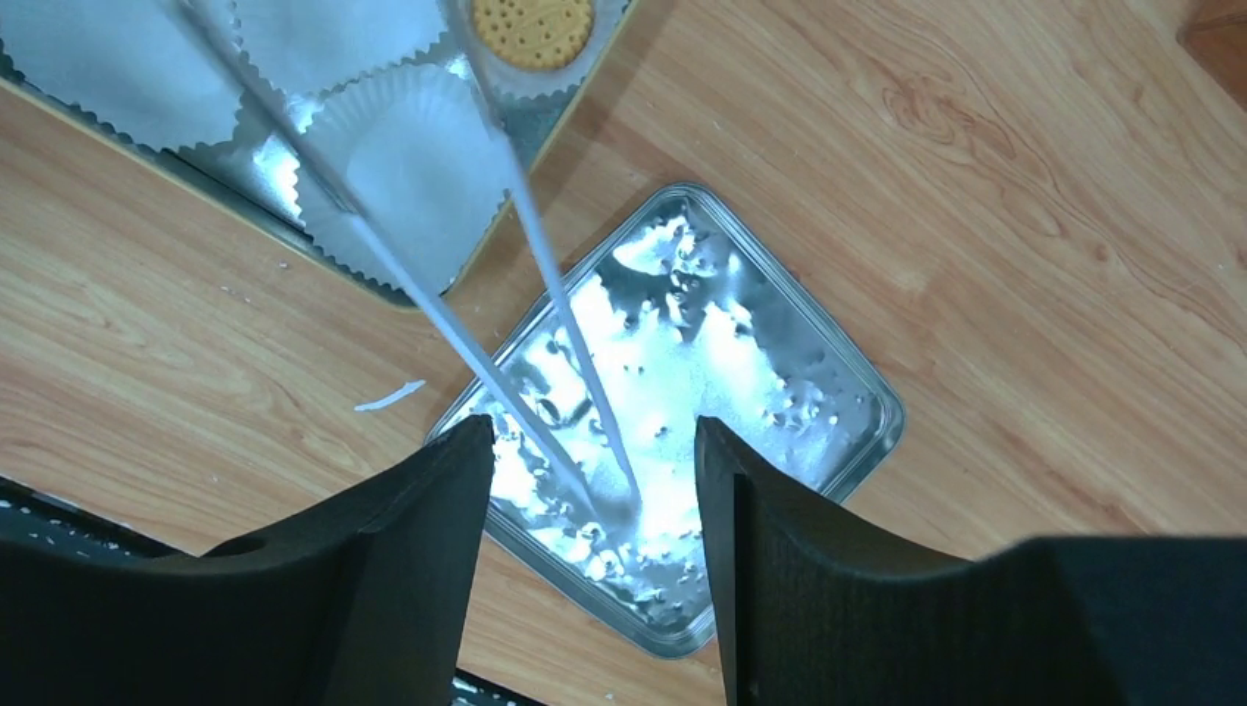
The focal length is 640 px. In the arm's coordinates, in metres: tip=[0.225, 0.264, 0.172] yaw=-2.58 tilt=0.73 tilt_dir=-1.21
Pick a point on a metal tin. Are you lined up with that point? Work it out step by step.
Metal tin: at (716, 341)
Going straight down, the gripper lands at: (548, 341)
Offset right in the image ≈ 0.083 m
Offset up in the image ≈ -0.003 m
Image right, in the arm's axes = (cos(yaw), sin(yaw)) = (cos(-2.58), sin(-2.58)) = (-0.846, -0.533)
Image up, in the arm's axes = (-sin(yaw), cos(yaw)) = (0.533, -0.846)
Move = offset right × image right + offset up × image up = 0.083 × (-0.846, -0.533) + (-0.003) × (0.533, -0.846) = (-0.072, -0.042) m
New position = tip + move = (0.225, 0.264) + (-0.072, -0.042) = (0.153, 0.222) m
Length of the move = √((-0.072)² + (-0.042)²) = 0.083 m
Lined up (within 0.02 m)? 0.083 ≥ 0.02, so no
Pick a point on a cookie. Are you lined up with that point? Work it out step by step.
Cookie: at (534, 30)
Going straight down, the gripper lands at: (548, 341)
Offset right in the image ≈ -0.005 m
Offset up in the image ≈ 0.132 m
Image right, in the arm's axes = (cos(yaw), sin(yaw)) = (cos(-2.58), sin(-2.58)) = (-0.846, -0.533)
Image up, in the arm's axes = (-sin(yaw), cos(yaw)) = (0.533, -0.846)
Move = offset right × image right + offset up × image up = -0.005 × (-0.846, -0.533) + 0.132 × (0.533, -0.846) = (0.075, -0.109) m
New position = tip + move = (0.225, 0.264) + (0.075, -0.109) = (0.300, 0.155) m
Length of the move = √(0.075² + (-0.109)²) = 0.132 m
Lined up (within 0.02 m)? 0.132 ≥ 0.02, so no
